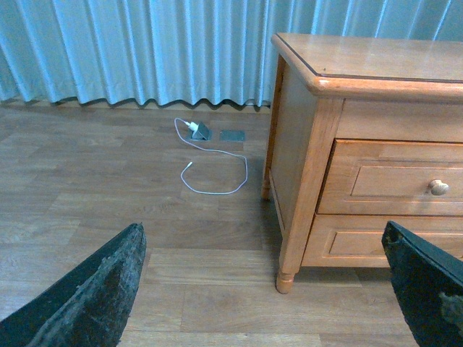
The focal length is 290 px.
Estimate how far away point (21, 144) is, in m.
1.275
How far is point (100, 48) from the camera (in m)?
1.466
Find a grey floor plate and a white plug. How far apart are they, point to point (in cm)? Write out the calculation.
Grey floor plate: pixel (233, 136), depth ≈ 139.6 cm
White plug: pixel (192, 126), depth ≈ 140.5 cm
Gap in the image plane ≈ 20.2 cm
Depth gap = 140.5 - 139.6 = 0.9 cm
Straight-line distance = √(gap in the image plane² + depth gap²) = √(20.2² + 0.9²) = 20.2 cm
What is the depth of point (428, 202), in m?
0.507
